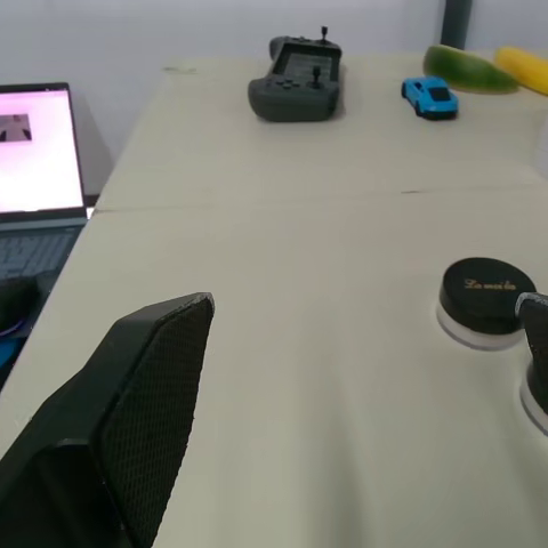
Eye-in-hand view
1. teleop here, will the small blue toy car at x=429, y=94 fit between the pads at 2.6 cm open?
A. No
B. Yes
A
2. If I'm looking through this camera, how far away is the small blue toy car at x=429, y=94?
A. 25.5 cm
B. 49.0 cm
B
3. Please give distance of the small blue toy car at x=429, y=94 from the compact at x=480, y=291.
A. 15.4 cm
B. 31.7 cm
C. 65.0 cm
B
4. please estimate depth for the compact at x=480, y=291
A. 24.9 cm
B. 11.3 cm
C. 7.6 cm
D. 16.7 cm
A
